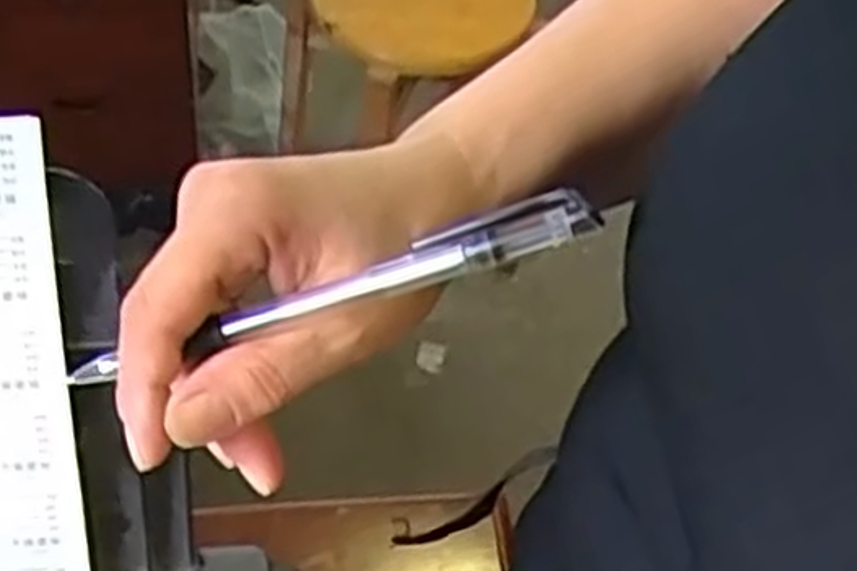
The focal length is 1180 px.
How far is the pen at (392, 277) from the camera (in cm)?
33.0
